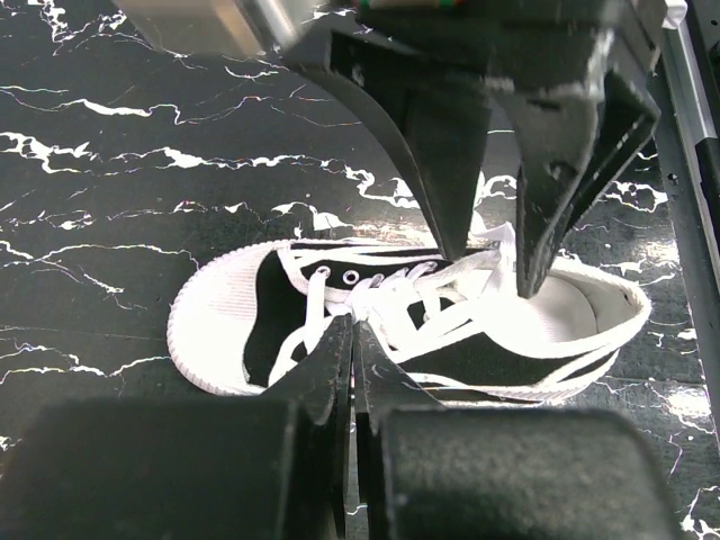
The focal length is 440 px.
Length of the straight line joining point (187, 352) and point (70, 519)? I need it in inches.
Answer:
8.2 inches
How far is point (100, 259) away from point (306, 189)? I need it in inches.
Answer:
5.5 inches
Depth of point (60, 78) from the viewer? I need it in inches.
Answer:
12.5 inches
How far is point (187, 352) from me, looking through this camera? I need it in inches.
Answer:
8.8 inches
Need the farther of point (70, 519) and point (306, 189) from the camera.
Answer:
Point (306, 189)
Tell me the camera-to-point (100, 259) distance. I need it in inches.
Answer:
10.8 inches
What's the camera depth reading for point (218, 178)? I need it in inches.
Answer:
11.9 inches
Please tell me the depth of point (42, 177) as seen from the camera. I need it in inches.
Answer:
11.4 inches
